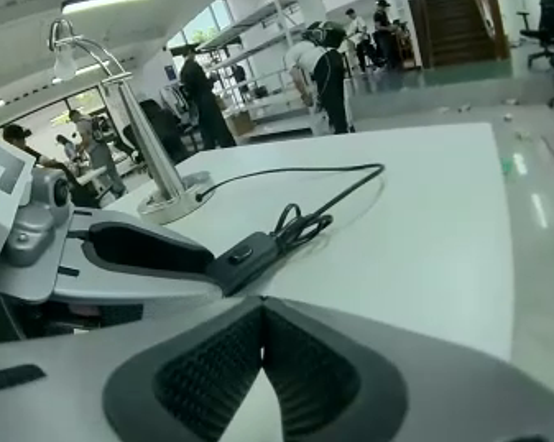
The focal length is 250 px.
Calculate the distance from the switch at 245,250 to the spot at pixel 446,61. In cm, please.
510.6 centimeters
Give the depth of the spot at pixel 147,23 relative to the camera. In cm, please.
328.3 centimeters
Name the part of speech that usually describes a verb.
An adverb
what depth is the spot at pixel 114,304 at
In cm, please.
11.6 centimeters
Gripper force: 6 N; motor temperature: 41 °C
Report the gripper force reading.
6 N
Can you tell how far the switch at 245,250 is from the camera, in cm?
18.7 centimeters
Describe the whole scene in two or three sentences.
A silvery desk lamp stands on a white table, with a black cord and an inline switch lying beside it. Grey gripper parts with dark pads fill the foreground. Behind the table is a bright, workshop-like room with several people, shelving and a staircase.
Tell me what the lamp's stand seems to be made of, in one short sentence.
It seems to be made of shiny metal.
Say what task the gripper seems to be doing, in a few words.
Possibly handling a lamp's cord switch
